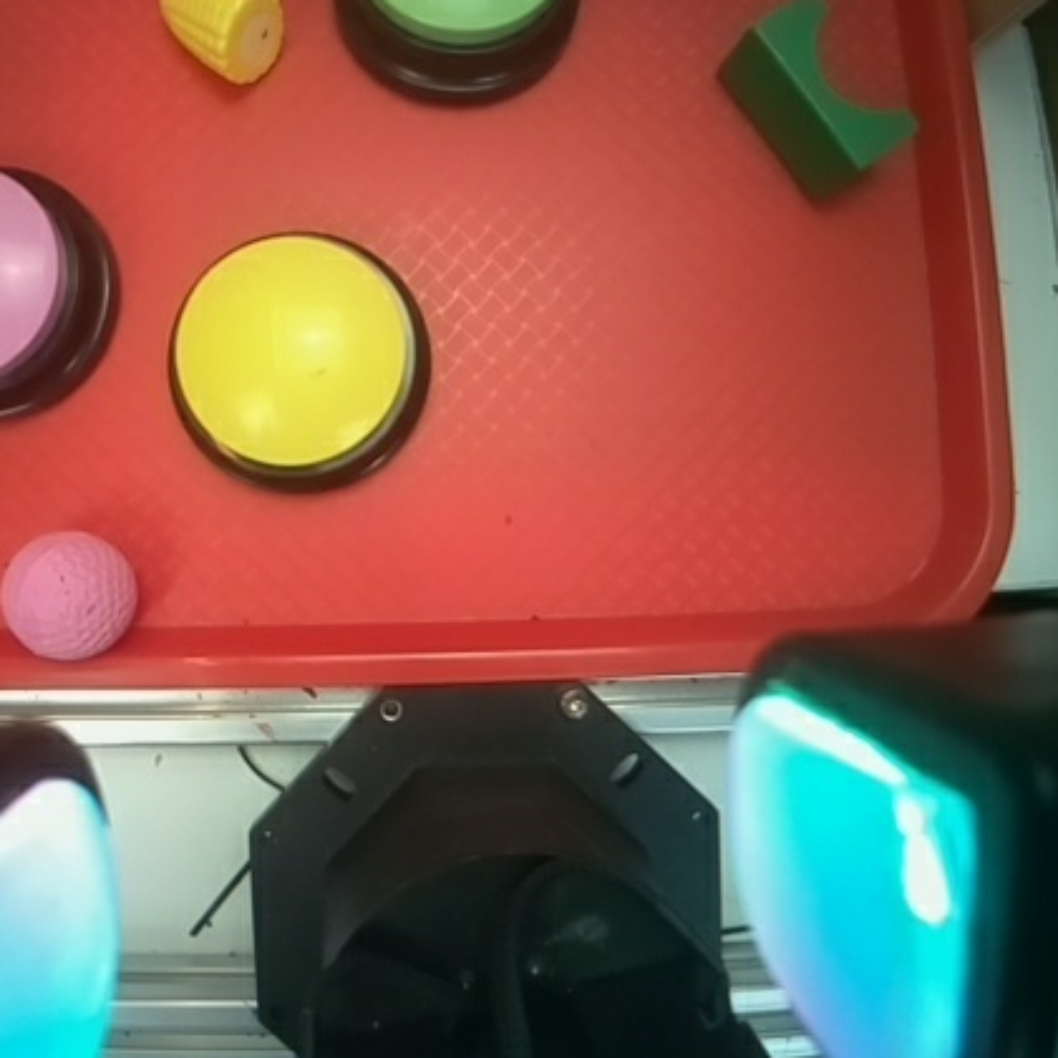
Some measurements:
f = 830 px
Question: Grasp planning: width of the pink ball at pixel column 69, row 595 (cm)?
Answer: 4.0 cm

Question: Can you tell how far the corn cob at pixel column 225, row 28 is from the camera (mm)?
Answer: 268 mm

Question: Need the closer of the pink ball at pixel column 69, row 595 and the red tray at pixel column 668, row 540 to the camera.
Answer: the pink ball

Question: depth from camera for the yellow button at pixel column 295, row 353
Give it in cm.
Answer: 25.4 cm

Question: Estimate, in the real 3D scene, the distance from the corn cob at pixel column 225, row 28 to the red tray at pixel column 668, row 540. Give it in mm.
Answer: 230 mm

